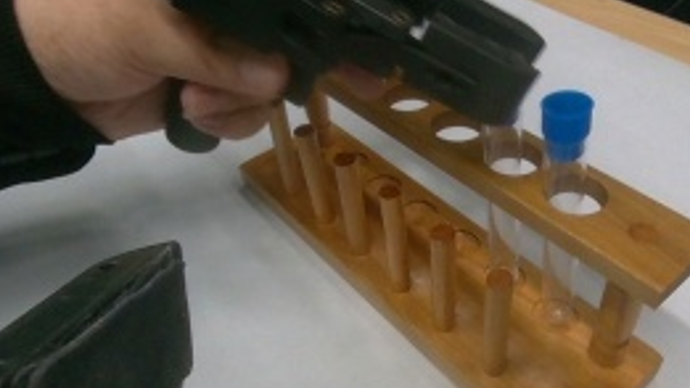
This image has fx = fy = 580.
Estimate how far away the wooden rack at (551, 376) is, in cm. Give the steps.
Real size ≈ 16.9 cm
Edges: (361, 97), (653, 374)
Size in the image = sqrt((653 - 361)^2 + (374 - 97)^2) = 402 px
Depth = focal length * real size / size in the image = 580 * 16.9 / 402 = 24.4 cm
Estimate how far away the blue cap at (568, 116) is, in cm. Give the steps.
Real size ≈ 2.2 cm
Edges: (568, 91), (568, 159)
Size in the image = 159 - 91 = 68 px
Depth = focal length * real size / size in the image = 580 * 2.2 / 68 = 18.8 cm
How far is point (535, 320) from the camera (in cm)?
25.2
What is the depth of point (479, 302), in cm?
26.0
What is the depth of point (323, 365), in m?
0.259
